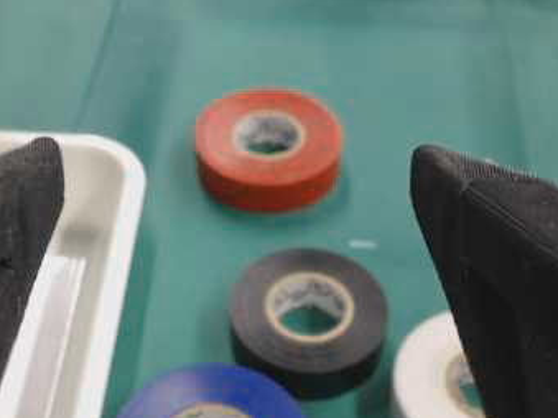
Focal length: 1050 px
Would a 10 cm slot accommodate the tape located at (320,364) widthwise? (Y/N) Y
